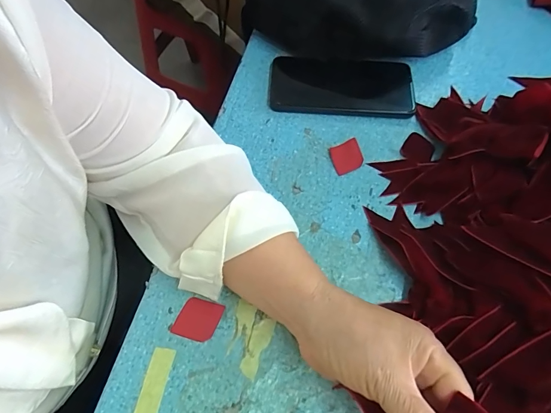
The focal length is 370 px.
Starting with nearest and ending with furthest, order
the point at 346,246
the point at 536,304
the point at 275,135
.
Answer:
the point at 536,304, the point at 346,246, the point at 275,135

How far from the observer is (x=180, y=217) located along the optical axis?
29.8 cm

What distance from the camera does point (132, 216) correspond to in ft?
1.086

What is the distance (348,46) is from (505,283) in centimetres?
29.1

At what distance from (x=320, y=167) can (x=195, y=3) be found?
21.07 inches

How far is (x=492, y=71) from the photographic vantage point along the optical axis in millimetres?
445

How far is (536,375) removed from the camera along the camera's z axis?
24.3cm

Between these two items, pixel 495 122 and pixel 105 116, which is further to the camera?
pixel 495 122

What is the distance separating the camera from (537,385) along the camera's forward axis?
24.5cm

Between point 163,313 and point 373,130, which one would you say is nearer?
point 163,313

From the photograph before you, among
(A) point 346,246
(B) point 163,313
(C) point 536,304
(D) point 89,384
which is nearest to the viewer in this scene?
(C) point 536,304

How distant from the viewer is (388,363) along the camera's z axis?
227mm

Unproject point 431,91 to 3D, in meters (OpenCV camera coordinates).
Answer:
(0.182, -0.134, 0.427)

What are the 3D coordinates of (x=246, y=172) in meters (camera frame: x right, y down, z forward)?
(-0.025, -0.029, 0.313)

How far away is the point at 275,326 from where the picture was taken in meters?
0.317

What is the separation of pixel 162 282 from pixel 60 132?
15.7cm

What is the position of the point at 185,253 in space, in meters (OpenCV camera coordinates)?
(-0.069, 0.036, 0.282)

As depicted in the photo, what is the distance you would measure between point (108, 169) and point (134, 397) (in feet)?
0.594

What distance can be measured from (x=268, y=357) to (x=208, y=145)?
0.183 metres

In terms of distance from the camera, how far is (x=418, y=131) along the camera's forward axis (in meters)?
0.404

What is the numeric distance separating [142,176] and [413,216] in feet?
0.841

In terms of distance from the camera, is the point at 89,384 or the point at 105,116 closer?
the point at 105,116

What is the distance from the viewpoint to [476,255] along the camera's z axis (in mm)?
295
